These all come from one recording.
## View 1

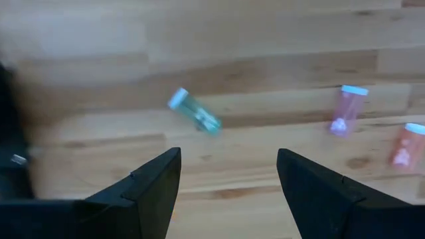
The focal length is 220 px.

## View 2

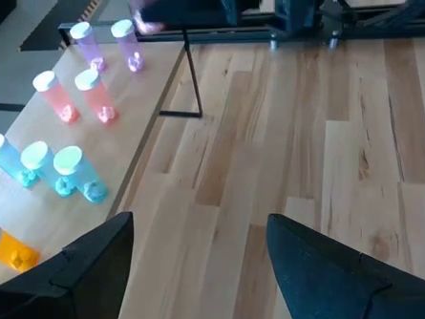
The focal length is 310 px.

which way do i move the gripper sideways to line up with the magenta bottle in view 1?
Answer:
right
